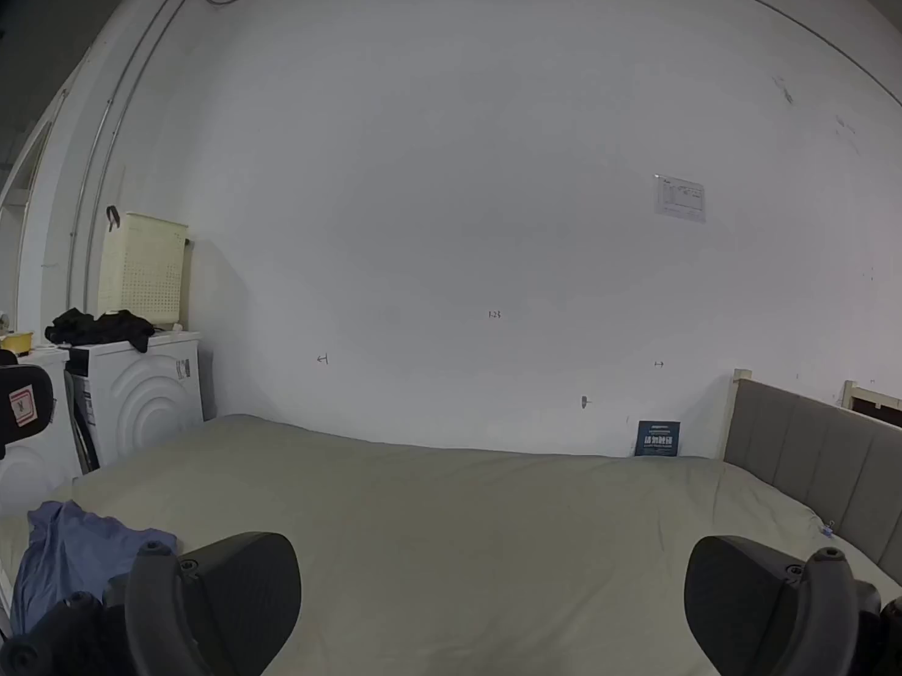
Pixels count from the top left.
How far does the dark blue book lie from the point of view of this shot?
about 121.6 cm
